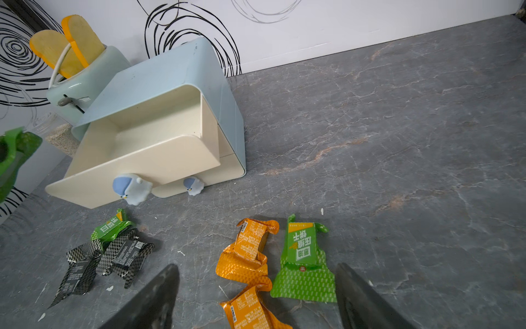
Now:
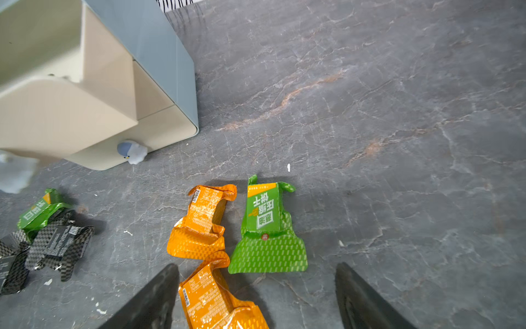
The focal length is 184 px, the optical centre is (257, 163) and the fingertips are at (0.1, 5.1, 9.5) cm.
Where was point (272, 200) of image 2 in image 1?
[309, 237]
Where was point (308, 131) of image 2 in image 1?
[338, 182]
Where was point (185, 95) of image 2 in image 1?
[239, 146]
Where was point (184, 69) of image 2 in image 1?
[238, 125]
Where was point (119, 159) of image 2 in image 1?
[179, 190]
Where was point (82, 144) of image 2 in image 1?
[180, 178]
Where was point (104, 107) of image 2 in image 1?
[207, 154]
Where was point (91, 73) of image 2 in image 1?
[205, 132]
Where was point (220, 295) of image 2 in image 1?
[263, 315]
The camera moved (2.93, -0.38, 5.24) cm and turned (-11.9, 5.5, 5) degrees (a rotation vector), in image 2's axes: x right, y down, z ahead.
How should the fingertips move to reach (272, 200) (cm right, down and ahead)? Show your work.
In image 1: (309, 237)
Lens distortion: small
Without the rotation = (309, 237) rotated by (11.9, -5.5, -5) degrees = (292, 191)
Shift in x = 292 − 272 = 20 px
Pixels from centre = 292 − 257 = 35 px
Depth = (focal length × move right − pixels from centre × move ahead) ÷ shift = (184 × 2.93 − 35 × 5.24) ÷ 20 = (539.12 − 183.4) ÷ 20 = 355.72 ÷ 20 = 17.8 cm
Right of the camera ≈ 1.4 cm
Down from the camera ≈ 3.3 cm
Offset = (right, down, depth) − fingertips = (1.4, 3.3, 17.8) − (0.1, 5.1, 9.5) = (1.3, -1.8, 8.3) cm
Is that point where the fingertips would close? no
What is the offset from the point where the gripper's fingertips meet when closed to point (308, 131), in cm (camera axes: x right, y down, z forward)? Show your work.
In image 1: (338, 182)
Lens distortion: small
Without the rotation = (338, 182) rotated by (11.9, -5.5, -5) degrees = (318, 138)
Shift in x = 318 − 308 = 10 px
Pixels from centre = 318 − 257 = 61 px
Depth = (focal length × move right − pixels from centre × move ahead) ÷ shift = (184 × 2.93 − 61 × 5.24) ÷ 10 = (539.12 − 319.64) ÷ 10 = 219.48 ÷ 10 = 21.9 cm
Right of the camera ≈ 6.0 cm
Down from the camera ≈ -3.6 cm
Offset = (right, down, depth) − fingertips = (6.0, -3.6, 21.9) − (0.1, 5.1, 9.5) = (5.9, -8.7, 12.4) cm
Is that point where the fingertips would close? no
